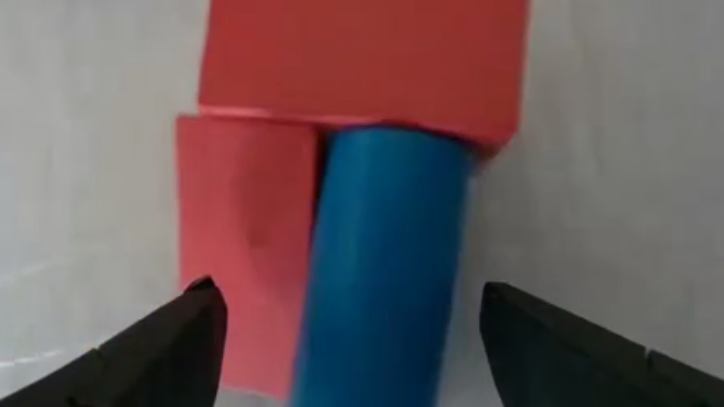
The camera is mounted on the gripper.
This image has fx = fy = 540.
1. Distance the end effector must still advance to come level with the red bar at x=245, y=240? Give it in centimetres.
1.2
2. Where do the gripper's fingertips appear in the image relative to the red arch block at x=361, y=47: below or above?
below
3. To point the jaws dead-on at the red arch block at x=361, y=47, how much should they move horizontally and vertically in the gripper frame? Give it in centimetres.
right 0.0 and up 5.0
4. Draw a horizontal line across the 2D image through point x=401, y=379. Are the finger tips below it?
no
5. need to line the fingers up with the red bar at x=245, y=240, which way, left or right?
left
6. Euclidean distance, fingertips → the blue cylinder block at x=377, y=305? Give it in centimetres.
0.9
